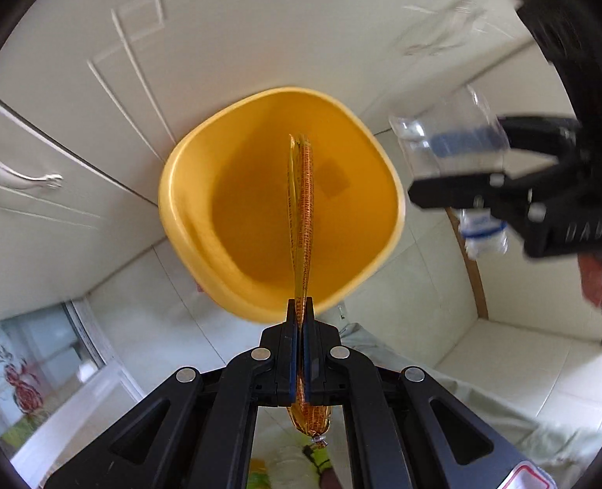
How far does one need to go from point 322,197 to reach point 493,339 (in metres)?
1.05

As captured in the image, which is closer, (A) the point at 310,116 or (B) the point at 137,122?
(B) the point at 137,122

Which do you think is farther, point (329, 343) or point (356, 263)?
point (356, 263)

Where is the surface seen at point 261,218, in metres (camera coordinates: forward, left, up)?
(0.378, 0.063, 0.042)

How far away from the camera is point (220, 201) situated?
34.7 centimetres

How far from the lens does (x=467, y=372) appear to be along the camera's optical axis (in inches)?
28.55

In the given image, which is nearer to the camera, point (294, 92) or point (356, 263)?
point (294, 92)

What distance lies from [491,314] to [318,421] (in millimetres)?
1178

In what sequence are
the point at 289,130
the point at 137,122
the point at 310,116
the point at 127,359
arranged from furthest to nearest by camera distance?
1. the point at 127,359
2. the point at 289,130
3. the point at 310,116
4. the point at 137,122

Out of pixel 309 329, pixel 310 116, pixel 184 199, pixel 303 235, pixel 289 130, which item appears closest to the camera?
pixel 309 329

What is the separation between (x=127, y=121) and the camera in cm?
12.8

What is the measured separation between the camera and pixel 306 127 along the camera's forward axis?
10.59 inches

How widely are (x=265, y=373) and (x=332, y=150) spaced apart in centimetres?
27.4

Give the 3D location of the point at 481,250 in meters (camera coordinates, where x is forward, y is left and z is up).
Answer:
(0.101, -0.095, -0.003)

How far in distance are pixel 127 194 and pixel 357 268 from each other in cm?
28.8

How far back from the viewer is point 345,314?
2.351ft

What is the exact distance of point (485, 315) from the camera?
2.824 ft

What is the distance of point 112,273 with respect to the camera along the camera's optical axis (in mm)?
528

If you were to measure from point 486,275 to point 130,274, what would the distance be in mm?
1302

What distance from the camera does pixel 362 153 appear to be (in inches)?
9.93

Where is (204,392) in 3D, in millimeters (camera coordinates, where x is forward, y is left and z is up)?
(62, 31, -48)

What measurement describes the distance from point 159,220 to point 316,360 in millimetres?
436

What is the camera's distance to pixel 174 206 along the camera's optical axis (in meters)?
0.17
